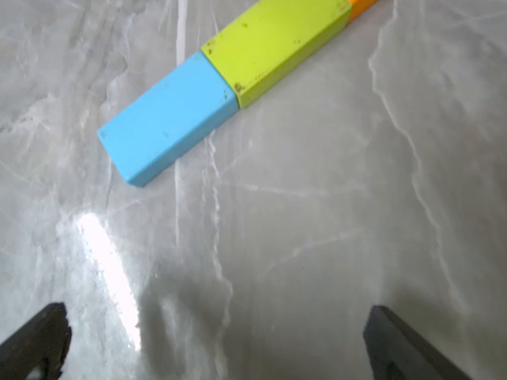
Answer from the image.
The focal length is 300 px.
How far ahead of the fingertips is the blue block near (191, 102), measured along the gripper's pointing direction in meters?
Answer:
0.062 m.
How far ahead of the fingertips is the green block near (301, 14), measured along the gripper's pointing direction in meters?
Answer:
0.078 m.
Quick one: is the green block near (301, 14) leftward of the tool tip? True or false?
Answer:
False.
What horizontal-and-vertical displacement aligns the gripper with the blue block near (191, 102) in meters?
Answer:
0.012 m to the left; 0.048 m up.
